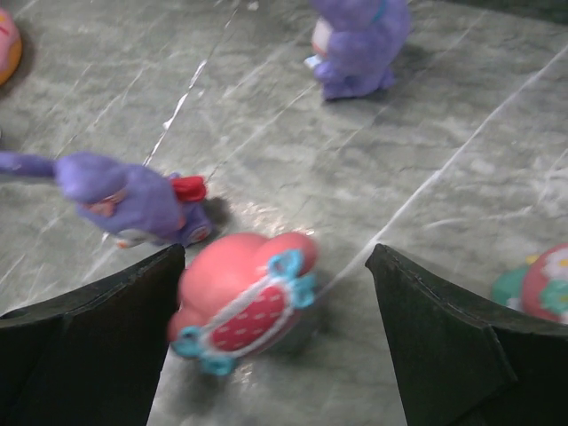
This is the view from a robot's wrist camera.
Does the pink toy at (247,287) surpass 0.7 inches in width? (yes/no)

Yes

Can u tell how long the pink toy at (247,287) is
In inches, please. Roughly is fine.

Approximately 2 inches

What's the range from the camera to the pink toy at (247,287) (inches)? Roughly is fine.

Approximately 4 inches

